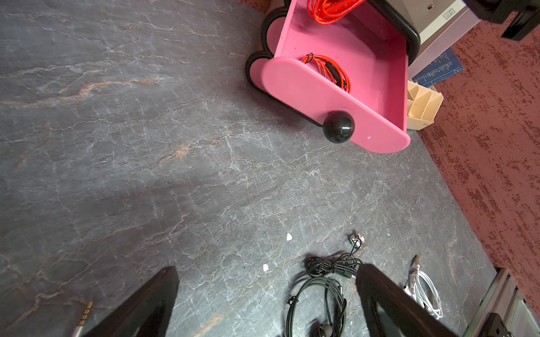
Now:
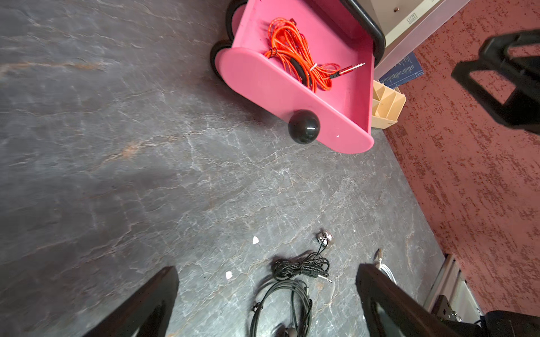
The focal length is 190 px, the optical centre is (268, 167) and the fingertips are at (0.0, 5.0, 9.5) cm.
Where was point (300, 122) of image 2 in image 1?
[334, 123]
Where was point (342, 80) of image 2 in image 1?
[374, 81]
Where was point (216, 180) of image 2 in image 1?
[252, 180]
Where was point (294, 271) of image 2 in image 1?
[328, 269]
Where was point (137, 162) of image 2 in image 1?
[187, 162]
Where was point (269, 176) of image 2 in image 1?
[301, 177]
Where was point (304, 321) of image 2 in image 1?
[338, 319]
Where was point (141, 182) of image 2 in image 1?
[190, 179]
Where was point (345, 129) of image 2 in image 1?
[380, 128]
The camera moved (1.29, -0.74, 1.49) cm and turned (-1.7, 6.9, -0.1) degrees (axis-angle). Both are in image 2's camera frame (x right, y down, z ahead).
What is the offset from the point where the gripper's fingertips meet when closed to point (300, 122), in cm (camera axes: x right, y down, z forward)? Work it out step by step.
Same point in image 1: (334, 123)
Lens distortion: small
With the camera's turn undone = (334, 123) rotated by (1.7, -6.9, 0.1) degrees = (310, 119)
Parallax in x = 310 - 300 = 10 px
Pixels from centre = 310 - 268 = 42 px
Depth = (focal length * move right - pixels from centre * move ahead) / parallax = (190 * 1.29 - 42 * 1.49) / 10 = (245.1 - 62.58) / 10 = 182.52 / 10 = 18.3 cm
Right of the camera ~ 3.1 cm
Down from the camera ~ -4.0 cm
From the fingertips = (right, down, depth) - fingertips = (3.1, -4.0, 18.3) - (0.0, 5.0, 9.5) = (3.1, -9.0, 8.8) cm
If I closed now, would that point be between the fingertips? no
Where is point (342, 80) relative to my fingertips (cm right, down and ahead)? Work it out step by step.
Same point in image 1: (374, 81)
Lens distortion: small
With the camera's turn undone = (374, 81) rotated by (1.7, -6.9, 0.1) degrees = (347, 79)
Parallax in x = 347 - 342 = 5 px, too small to triangulate
Depth ~ 25.5 cm
Right of the camera ~ 10.1 cm
Down from the camera ~ -10.9 cm
From the fingertips = (right, down, depth) - fingertips = (10.1, -10.9, 25.5) - (0.0, 5.0, 9.5) = (10.1, -15.9, 16.0) cm
If I closed now, would that point be between the fingertips? no
